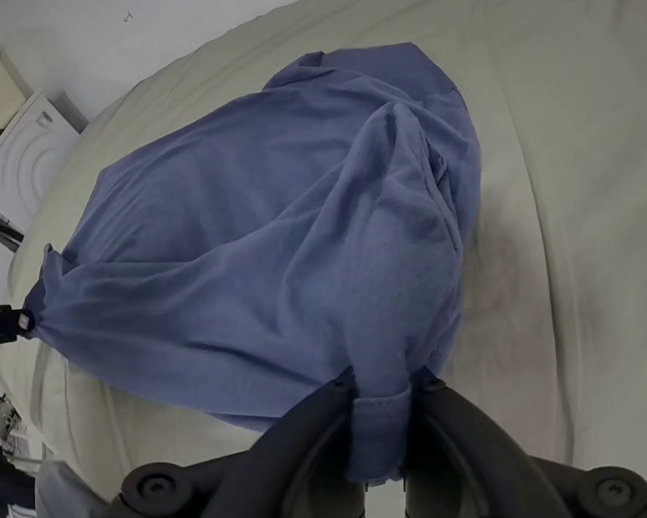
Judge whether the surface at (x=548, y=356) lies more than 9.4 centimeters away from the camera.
Yes
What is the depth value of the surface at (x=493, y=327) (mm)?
150
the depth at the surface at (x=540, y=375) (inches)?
5.0
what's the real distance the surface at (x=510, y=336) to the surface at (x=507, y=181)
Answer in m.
0.109
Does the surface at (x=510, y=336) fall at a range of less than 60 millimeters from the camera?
No
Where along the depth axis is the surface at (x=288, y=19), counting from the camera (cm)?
54.9
